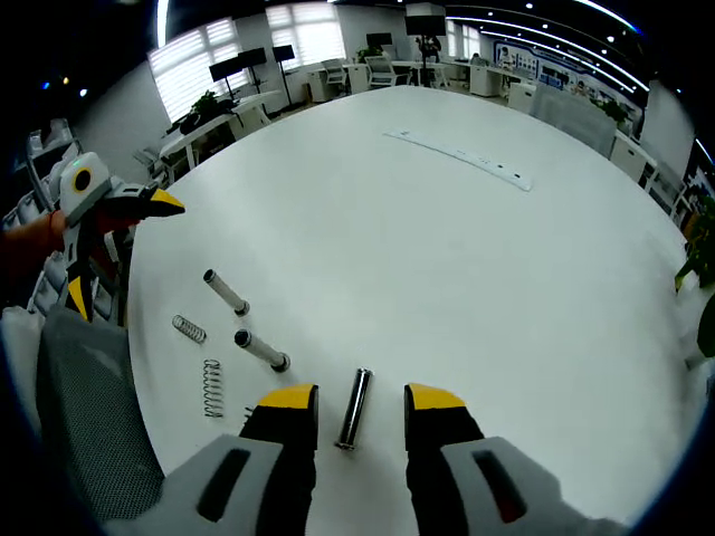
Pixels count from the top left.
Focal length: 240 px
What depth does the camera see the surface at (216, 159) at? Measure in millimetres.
526
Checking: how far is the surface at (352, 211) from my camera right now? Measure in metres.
0.275
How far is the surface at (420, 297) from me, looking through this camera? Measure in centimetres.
19.7
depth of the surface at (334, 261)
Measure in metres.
0.233
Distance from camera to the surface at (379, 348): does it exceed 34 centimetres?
no
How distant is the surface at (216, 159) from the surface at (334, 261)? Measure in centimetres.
59.1
